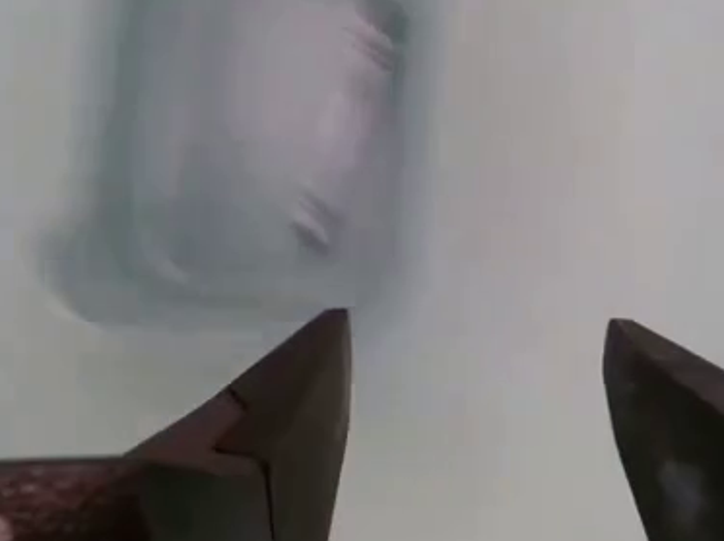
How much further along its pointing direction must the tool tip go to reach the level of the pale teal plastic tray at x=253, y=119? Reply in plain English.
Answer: The fingertips would draw level with the pale teal plastic tray at x=253, y=119 after a forward move of 5.2 inches.
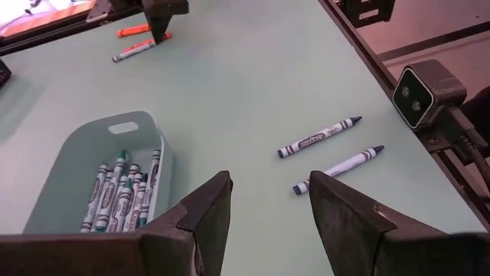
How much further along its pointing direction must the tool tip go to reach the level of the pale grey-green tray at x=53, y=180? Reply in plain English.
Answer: The fingertips would draw level with the pale grey-green tray at x=53, y=180 after a forward move of 4.1 inches.
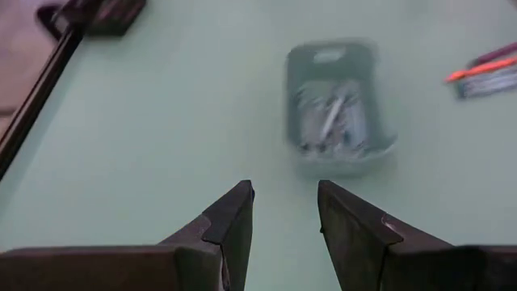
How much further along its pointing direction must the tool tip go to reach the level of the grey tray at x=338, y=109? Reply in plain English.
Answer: The fingertips would draw level with the grey tray at x=338, y=109 after a forward move of 8.1 inches.
